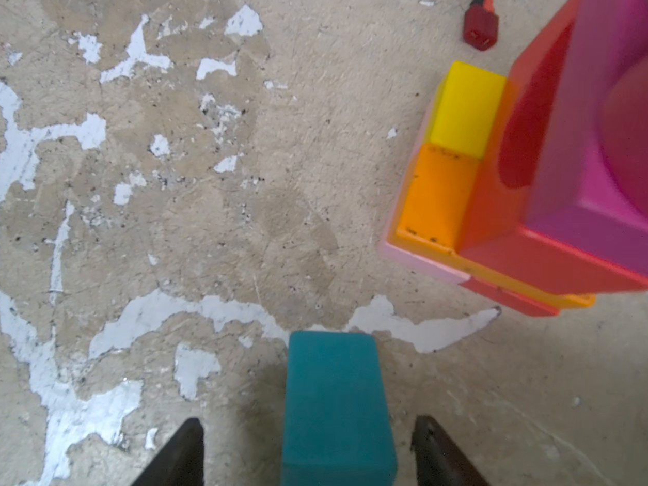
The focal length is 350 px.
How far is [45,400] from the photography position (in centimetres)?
11.2

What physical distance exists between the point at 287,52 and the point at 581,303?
0.429 feet

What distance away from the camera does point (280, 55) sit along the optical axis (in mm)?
141

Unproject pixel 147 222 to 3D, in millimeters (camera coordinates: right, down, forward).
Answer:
(-65, -7, 125)

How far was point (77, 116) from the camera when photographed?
0.13 m

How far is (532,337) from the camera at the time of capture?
128mm

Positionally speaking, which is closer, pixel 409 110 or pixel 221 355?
pixel 221 355

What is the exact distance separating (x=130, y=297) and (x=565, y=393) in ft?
0.50

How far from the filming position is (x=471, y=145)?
0.350ft

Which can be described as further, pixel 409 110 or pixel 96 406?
pixel 409 110

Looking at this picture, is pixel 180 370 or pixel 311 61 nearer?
pixel 180 370

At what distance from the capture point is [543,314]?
0.392 feet

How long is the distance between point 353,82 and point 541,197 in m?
0.10

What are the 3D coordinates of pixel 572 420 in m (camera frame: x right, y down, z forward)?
(0.084, 0.056, 0.123)

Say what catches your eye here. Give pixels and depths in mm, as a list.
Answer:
- plug (480, 32): 141 mm

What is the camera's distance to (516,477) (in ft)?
0.39

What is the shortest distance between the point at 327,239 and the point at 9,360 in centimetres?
11.5

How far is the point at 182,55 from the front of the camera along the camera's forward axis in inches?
5.44
